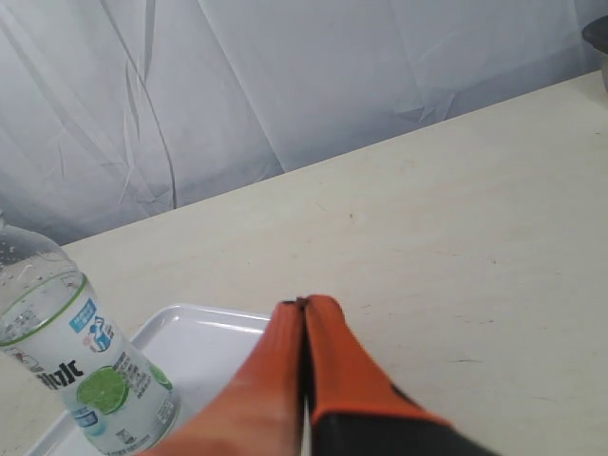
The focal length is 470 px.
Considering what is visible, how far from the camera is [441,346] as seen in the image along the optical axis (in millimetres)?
342

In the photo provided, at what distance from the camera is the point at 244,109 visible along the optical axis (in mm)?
689

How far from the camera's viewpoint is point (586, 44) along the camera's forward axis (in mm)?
600

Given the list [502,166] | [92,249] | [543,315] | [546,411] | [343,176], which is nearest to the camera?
[546,411]

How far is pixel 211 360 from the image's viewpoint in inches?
16.73

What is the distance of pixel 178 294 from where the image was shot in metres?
0.539

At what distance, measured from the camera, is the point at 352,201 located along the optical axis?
0.557 metres

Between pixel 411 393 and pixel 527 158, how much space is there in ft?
0.971

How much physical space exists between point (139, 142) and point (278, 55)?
26.3cm

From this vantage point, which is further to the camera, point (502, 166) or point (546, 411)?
point (502, 166)

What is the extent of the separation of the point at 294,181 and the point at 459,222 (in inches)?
10.88

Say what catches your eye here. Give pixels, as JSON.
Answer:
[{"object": "water bottle", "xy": [66, 352]}]

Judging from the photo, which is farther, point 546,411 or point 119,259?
point 119,259

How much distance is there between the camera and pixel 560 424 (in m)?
0.268

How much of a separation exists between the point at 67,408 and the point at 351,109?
50.3 cm

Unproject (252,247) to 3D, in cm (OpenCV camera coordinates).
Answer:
(-6.1, 4.7, 56.1)

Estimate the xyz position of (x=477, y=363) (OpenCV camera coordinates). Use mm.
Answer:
(118, 105, 320)

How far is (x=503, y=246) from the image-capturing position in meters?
0.400
